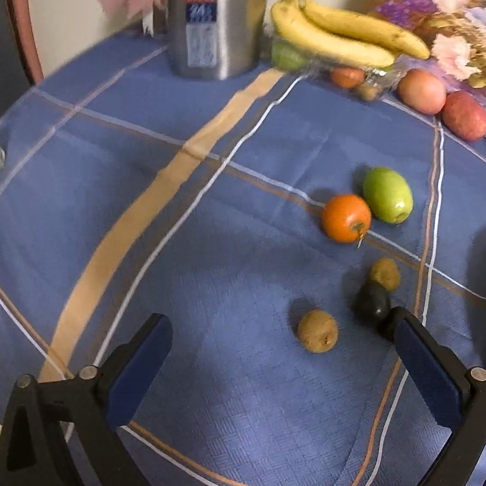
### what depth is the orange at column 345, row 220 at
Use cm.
That's 17.9 cm.

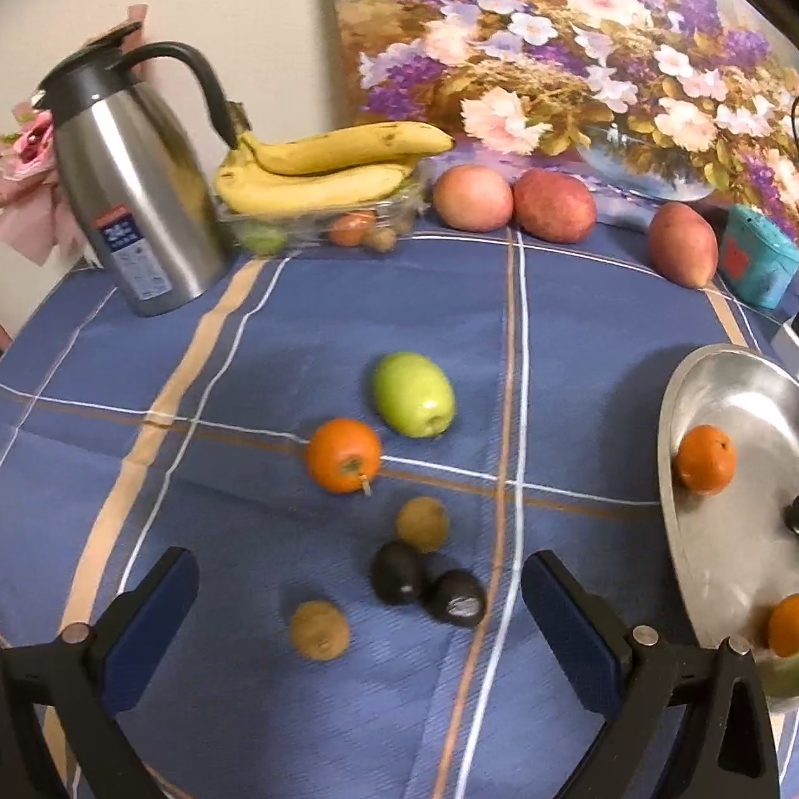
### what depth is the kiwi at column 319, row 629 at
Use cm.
That's 14.6 cm.

